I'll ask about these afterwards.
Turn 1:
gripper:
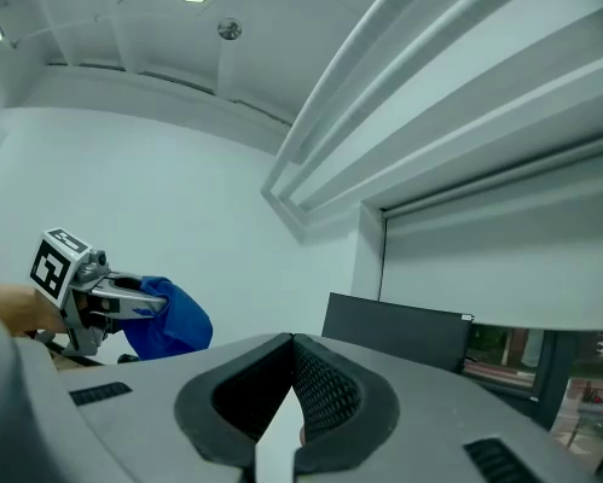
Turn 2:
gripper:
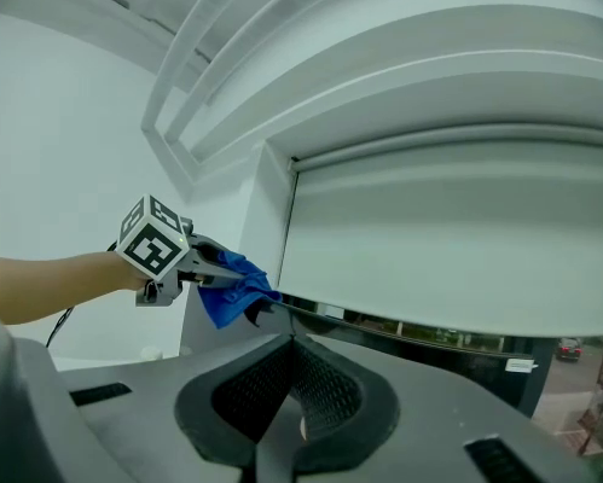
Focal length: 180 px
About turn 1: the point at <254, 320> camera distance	144 centimetres.
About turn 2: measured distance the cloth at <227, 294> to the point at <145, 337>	120 centimetres.
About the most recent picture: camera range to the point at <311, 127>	63 centimetres.
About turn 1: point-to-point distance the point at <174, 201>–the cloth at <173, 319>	151 centimetres.
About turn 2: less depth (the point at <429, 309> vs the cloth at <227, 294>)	The cloth at <227, 294>.
